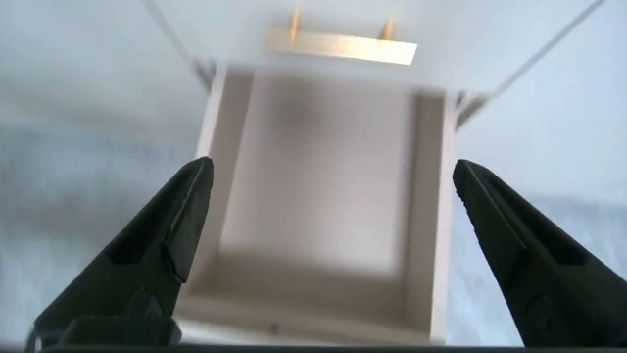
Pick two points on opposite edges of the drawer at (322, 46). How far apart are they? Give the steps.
Actual size ≈ 36.4 cm
Edges: (185, 46), (541, 46)
Size in the image = 541 - 185 = 356 px
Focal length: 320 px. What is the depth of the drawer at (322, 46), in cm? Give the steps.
Distance from the camera = focal length × actual size / size in the image = 320 × 36.4 / 356 = 32.7 cm
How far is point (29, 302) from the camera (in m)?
0.899
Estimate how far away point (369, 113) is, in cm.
60.7
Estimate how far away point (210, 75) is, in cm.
41.9
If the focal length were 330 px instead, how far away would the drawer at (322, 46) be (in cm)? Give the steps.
Distance from the camera = focal length × actual size / size in the image = 330 × 36.4 / 356 = 33.7 cm
